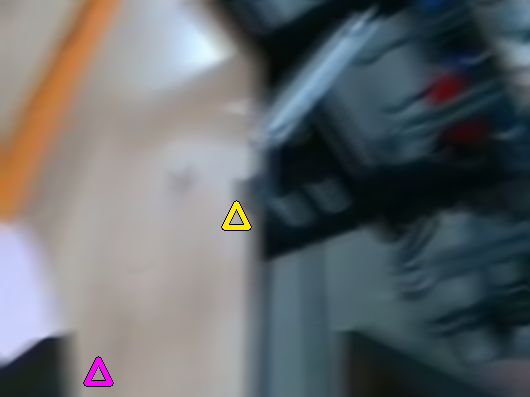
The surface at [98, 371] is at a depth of 0.28m.
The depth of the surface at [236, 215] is 0.48m.
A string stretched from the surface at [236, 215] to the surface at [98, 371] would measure 0.21m.
